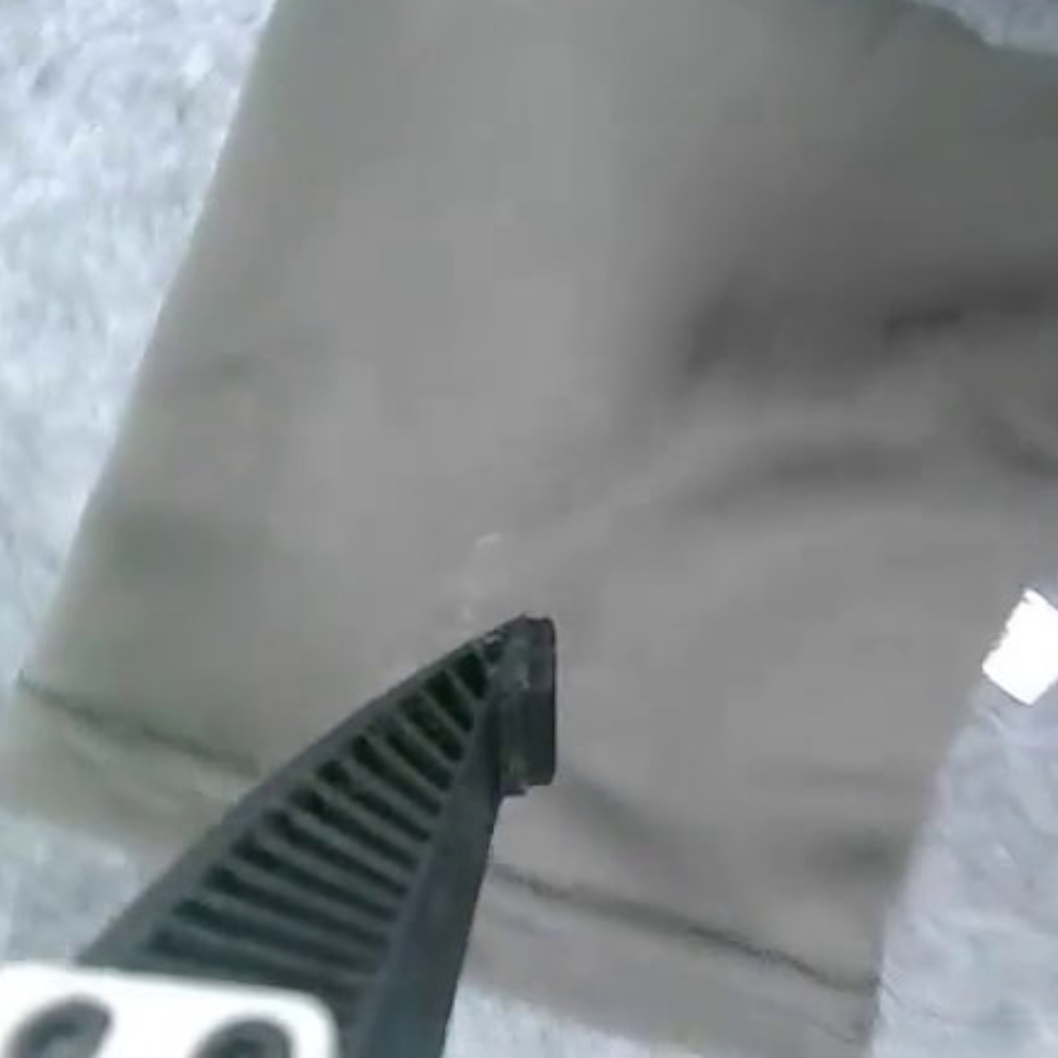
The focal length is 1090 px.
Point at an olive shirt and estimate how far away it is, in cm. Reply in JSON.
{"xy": [636, 353], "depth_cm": 18.5}
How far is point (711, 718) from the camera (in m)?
0.20
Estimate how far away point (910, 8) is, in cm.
17.1
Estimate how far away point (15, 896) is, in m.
0.23
